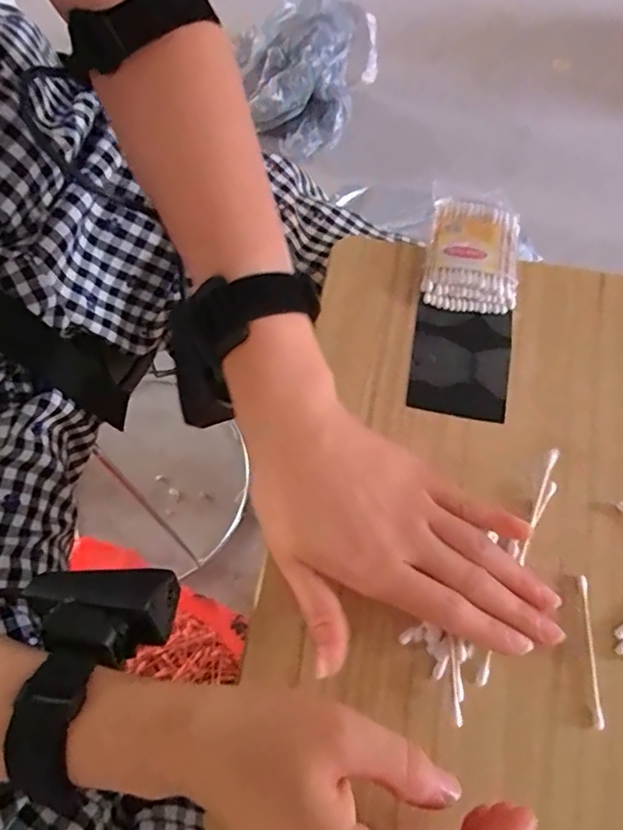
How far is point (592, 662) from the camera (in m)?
0.281
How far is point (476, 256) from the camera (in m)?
0.379
